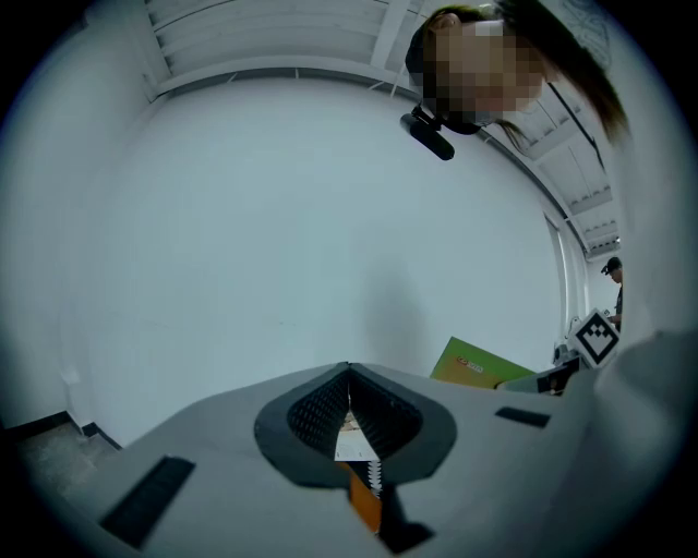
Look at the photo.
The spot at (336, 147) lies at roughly 64.4 cm from the camera.
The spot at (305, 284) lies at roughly 51.8 cm from the camera.
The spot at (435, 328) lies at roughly 58.6 cm from the camera.
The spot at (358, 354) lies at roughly 51.2 cm from the camera.
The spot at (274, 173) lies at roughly 56.2 cm from the camera.
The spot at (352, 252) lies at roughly 56.8 cm from the camera.
